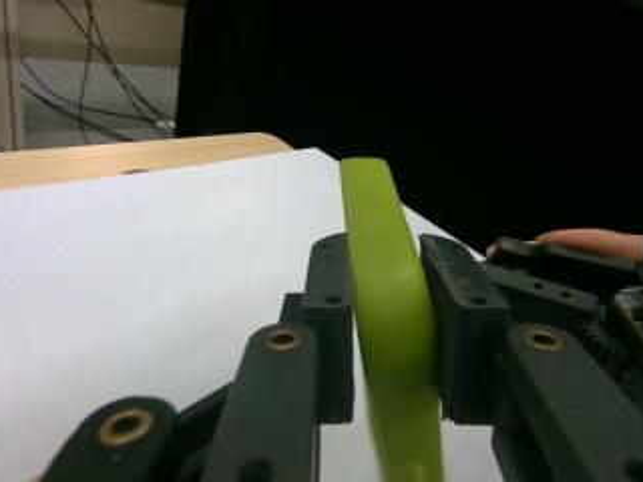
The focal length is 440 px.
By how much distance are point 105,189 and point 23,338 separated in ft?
0.592

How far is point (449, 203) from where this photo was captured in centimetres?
111.5

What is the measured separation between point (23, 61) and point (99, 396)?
230.6 cm

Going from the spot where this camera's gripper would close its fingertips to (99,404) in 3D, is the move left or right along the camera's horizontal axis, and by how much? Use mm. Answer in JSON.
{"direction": "left", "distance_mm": 136}

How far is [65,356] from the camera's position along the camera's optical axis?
0.848 ft

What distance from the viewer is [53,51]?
1.480m

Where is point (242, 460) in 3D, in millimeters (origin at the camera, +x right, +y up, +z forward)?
(-8, -24, 47)

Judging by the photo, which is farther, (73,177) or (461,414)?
(73,177)

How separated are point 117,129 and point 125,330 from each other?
1.824 metres

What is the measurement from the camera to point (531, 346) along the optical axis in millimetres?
65

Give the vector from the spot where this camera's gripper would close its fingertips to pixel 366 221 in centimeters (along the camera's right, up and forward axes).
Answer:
(-0.5, 1.3, 0.2)

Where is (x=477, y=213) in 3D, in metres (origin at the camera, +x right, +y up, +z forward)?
(0.391, 0.068, 1.069)

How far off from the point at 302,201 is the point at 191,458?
1.464 feet

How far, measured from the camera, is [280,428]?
52 millimetres

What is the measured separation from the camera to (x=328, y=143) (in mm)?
1333

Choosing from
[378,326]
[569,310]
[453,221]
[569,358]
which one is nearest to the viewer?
[569,358]

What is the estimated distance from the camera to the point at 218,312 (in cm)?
32.5

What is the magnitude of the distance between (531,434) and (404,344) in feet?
0.086

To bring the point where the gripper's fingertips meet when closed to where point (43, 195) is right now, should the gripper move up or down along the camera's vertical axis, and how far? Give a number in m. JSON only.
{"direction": "up", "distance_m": 0.045}

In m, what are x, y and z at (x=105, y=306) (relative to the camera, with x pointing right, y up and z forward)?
(-0.143, -0.044, 0.298)

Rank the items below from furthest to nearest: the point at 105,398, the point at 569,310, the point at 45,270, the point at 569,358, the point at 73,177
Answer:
the point at 73,177 > the point at 45,270 > the point at 105,398 > the point at 569,310 > the point at 569,358

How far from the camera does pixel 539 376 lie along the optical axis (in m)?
0.058

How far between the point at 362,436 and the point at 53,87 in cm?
222.6

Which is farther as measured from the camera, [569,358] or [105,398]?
[105,398]

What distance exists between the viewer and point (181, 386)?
10.40 inches

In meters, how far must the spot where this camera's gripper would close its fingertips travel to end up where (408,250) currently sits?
0.018

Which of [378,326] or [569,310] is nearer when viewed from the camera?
[378,326]
